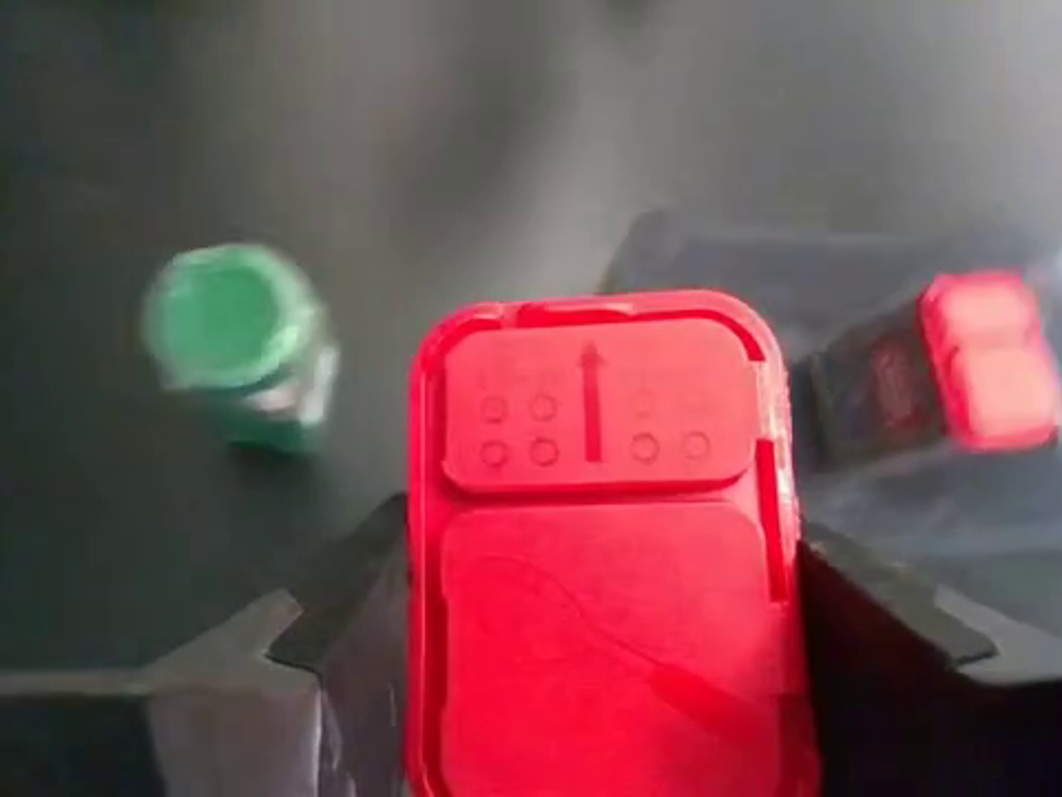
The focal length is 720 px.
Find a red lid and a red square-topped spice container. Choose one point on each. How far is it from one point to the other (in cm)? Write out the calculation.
Red lid: pixel (467, 556), depth ≈ 8.6 cm
Red square-topped spice container: pixel (609, 556), depth ≈ 8.5 cm
Gap across the image ≈ 1.7 cm
Depth gap = 8.6 − 8.5 = 0.1 cm
Distance = √(gap across the image² + depth gap²) = √(1.7² + 0.1²) = 1.7 cm
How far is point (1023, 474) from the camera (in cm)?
37.8
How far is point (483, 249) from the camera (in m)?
0.360
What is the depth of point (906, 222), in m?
0.410
